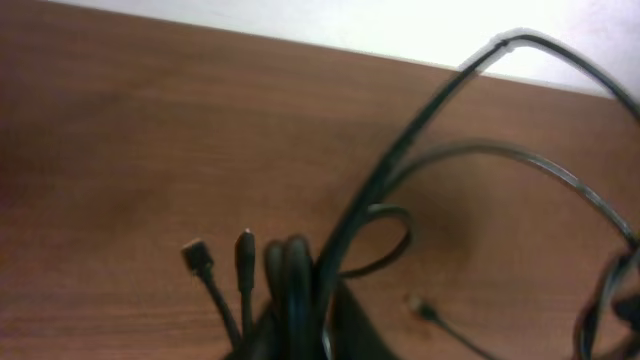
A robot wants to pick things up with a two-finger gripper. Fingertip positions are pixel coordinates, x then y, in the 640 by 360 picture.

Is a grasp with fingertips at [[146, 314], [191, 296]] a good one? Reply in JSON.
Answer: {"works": false, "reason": "misses"}

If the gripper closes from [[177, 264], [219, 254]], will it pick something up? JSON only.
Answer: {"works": true}

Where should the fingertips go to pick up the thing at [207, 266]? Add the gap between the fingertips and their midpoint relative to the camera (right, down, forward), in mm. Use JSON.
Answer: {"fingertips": [[174, 264], [220, 249]], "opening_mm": 44, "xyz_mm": [-122, 76, 322]}

